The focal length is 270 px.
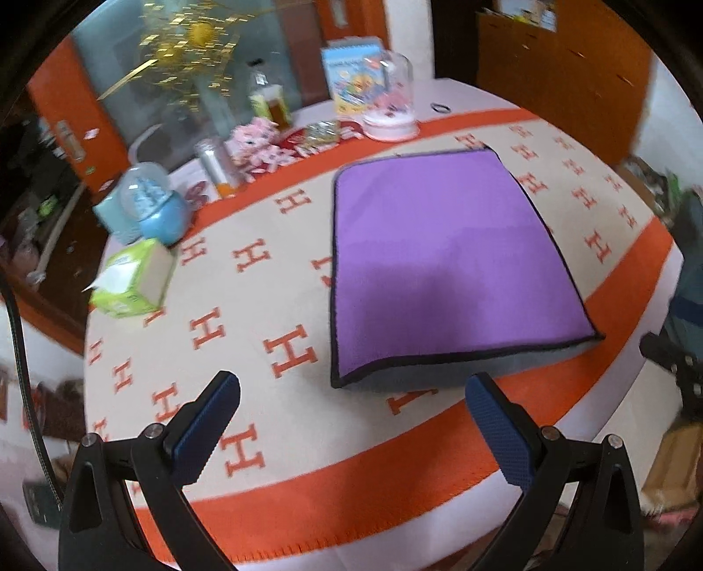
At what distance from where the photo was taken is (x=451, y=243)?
11.61 inches

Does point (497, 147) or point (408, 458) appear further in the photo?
point (497, 147)

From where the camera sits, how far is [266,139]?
1.462ft

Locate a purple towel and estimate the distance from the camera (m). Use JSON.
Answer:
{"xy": [448, 255], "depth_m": 0.288}

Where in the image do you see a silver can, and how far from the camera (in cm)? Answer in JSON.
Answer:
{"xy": [215, 163], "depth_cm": 36.1}

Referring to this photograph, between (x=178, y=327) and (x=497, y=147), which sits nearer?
(x=178, y=327)

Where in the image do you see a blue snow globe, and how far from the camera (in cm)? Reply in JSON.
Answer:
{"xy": [154, 207], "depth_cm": 33.4}

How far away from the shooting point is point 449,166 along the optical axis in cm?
36.8

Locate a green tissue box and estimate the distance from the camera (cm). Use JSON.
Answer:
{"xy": [132, 281], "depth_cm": 27.7}

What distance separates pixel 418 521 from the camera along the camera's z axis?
0.167 metres

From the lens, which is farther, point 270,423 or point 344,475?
point 270,423

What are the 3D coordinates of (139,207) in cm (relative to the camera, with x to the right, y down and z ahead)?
(-34.2, -14.8, 32.3)

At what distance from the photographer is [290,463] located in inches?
8.24

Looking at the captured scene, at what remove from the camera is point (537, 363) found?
0.207 meters

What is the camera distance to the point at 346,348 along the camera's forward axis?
254mm

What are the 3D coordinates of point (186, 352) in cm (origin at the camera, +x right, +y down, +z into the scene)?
(-19.8, 6.6, 28.2)

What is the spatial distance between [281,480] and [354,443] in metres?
0.078

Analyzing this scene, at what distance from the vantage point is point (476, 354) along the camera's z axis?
0.695ft

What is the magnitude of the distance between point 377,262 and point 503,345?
0.526 ft

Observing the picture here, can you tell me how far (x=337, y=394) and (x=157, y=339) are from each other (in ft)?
0.852

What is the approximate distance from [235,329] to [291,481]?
0.174m
